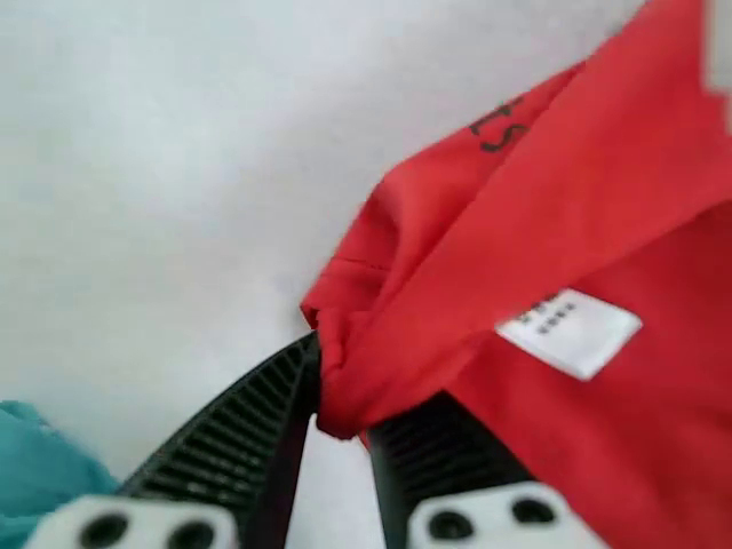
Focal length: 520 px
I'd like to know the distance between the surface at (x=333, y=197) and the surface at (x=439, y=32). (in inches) Close to 2.4 in.
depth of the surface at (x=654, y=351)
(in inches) Looks like 6.3 in.
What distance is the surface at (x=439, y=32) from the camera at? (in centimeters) Maybe 16.1 cm.
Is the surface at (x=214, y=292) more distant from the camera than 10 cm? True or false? True
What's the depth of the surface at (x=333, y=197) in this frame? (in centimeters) Around 17.4 cm.
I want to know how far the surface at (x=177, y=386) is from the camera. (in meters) The camera is 0.194 m from the surface at (x=177, y=386).
